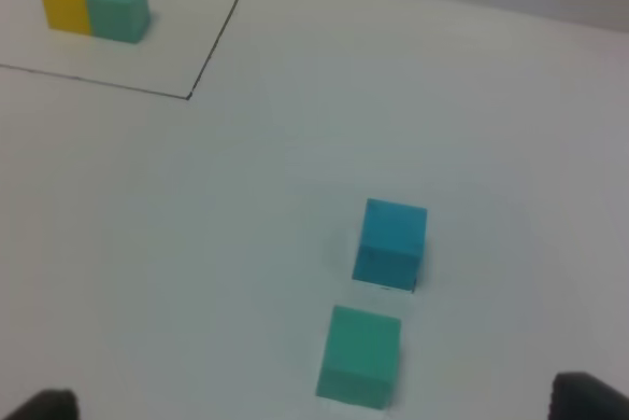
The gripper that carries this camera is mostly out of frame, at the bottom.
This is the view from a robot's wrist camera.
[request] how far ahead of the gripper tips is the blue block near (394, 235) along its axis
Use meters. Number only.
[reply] 0.271
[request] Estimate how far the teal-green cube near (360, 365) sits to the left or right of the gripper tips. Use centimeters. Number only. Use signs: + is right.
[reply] 4.2
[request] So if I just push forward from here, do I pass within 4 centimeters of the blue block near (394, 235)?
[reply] Nope.
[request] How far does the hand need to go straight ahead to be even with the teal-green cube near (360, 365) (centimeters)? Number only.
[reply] 19.5
